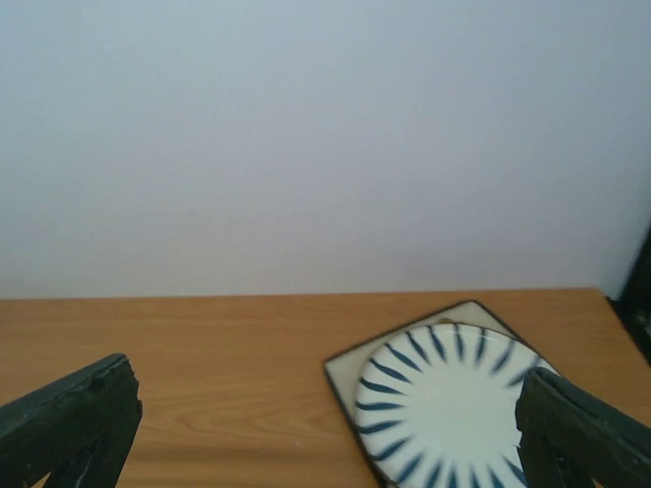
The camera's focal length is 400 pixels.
> left or right of the jaws: the striped plate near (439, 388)
right
> Do the fingers need to come up or go down in the wrist cam's view to aim at the striped plate?
down
> Tell me the distance from the viewpoint to the striped plate. I need it in metres. No need to be exact.
0.40
